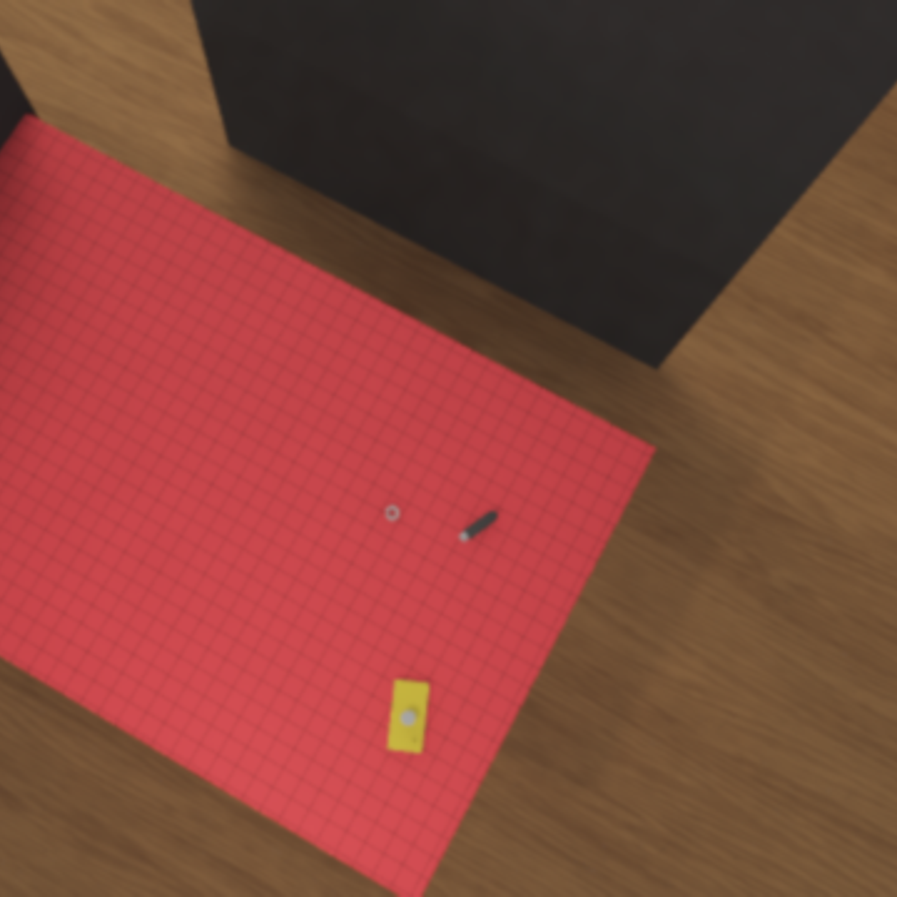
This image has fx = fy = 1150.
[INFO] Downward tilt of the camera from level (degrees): 77
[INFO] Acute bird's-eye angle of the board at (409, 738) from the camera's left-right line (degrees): 84
